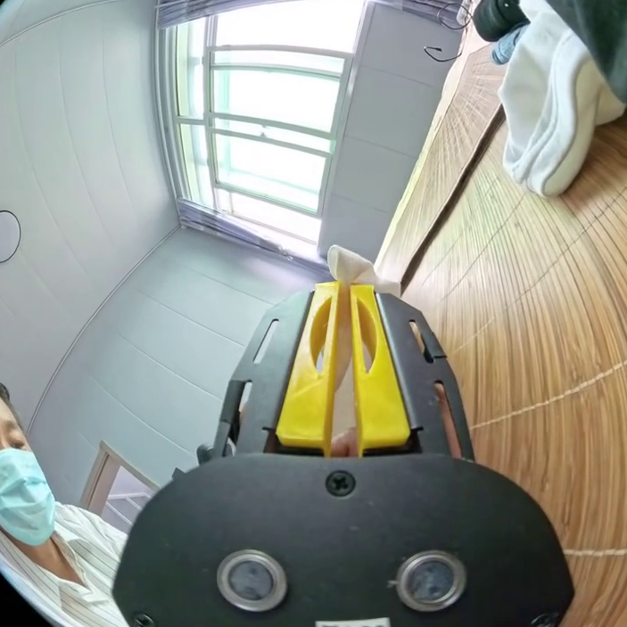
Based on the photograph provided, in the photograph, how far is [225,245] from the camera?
2.933 metres

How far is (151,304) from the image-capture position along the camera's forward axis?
245.5 centimetres

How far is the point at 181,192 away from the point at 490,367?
3.477m

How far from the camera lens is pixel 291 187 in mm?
2329

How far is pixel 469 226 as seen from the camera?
0.210 meters

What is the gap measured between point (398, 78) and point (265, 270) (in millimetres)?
2273

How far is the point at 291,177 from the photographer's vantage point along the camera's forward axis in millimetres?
2229

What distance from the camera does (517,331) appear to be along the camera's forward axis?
0.102 metres

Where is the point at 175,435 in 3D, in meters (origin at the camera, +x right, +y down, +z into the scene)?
(-1.229, 1.061, 1.880)

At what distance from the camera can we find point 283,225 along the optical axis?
2.769 m

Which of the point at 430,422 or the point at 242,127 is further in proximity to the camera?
the point at 242,127

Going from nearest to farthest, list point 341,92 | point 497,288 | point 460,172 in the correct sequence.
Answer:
point 497,288, point 460,172, point 341,92

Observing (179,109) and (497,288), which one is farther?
(179,109)

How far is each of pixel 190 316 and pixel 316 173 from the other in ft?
6.163

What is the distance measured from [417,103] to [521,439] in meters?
1.975

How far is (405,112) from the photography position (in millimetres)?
1311

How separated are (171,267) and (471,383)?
10.534 feet

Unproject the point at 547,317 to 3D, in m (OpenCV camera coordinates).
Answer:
(0.107, 0.003, 0.082)

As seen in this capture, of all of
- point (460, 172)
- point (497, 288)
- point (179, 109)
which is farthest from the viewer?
point (179, 109)

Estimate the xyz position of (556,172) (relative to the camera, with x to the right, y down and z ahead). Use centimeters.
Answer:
(11.4, -6.7, 6.8)

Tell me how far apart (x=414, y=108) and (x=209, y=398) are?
281.9cm

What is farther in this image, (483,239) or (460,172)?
(460,172)

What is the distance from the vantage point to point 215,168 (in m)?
2.378
